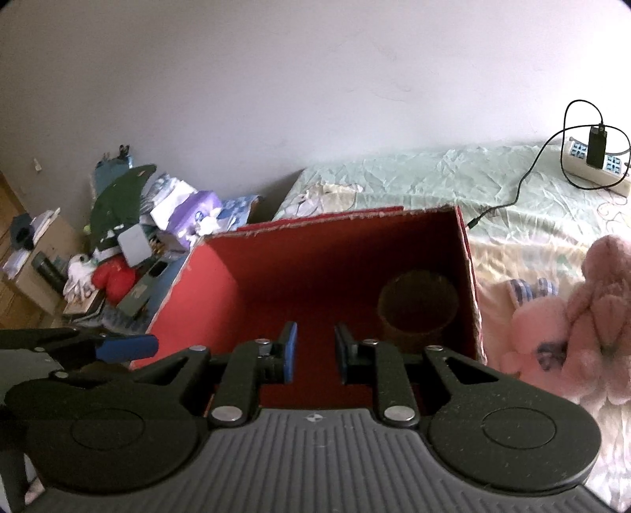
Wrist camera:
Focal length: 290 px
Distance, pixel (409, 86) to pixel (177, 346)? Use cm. 59.8 cm
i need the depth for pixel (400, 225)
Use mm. 276 mm
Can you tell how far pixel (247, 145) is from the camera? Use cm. 70.6 cm
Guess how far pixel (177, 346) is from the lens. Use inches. 11.6 in
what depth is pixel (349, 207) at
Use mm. 526 mm
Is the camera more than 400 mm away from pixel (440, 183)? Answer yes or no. yes
